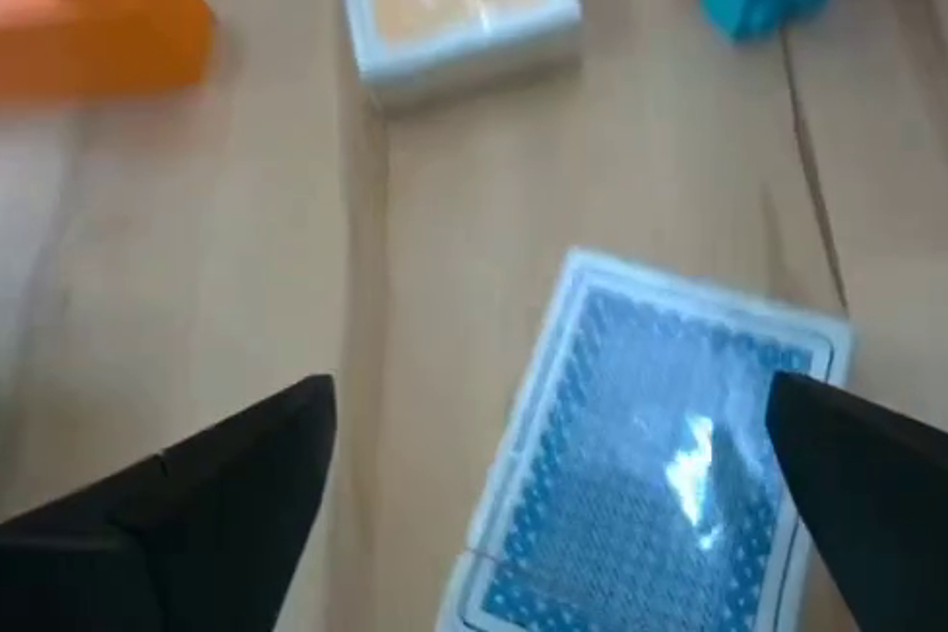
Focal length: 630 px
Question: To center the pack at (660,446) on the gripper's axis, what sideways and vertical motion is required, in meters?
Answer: It's 0.027 meters right and 0.029 meters down.

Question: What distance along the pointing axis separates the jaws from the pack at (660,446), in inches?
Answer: Roughly 1.1 inches ahead of the tips.

